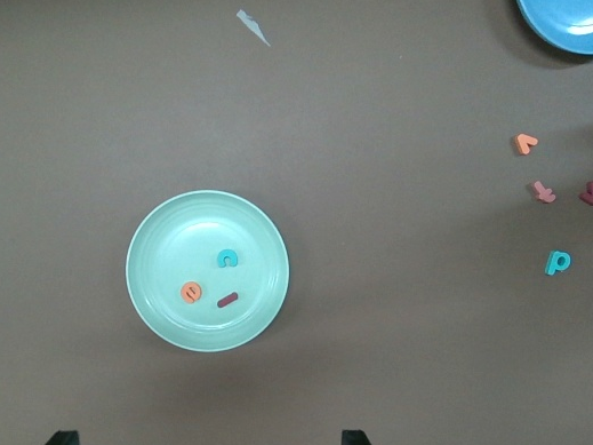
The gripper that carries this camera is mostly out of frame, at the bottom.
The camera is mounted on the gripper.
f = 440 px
**Would you say the green plate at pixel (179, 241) is left or right of the gripper?**
left

**Tell me the distance from the camera to the green plate. No need to be exact.**
~0.55 meters

**From the end effector's own viewpoint, up or down to point at the green plate?**
up

